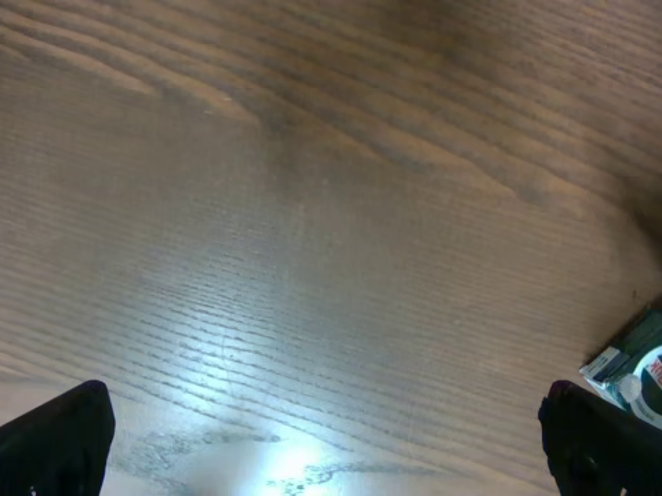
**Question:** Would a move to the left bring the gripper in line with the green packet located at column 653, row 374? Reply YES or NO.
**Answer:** NO

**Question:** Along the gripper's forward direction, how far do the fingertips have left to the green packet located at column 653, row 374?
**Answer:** About 13.1 cm along the axis.

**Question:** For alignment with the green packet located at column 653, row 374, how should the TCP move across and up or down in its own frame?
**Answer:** It's 19.4 cm right and 10.8 cm down in the gripper's frame.

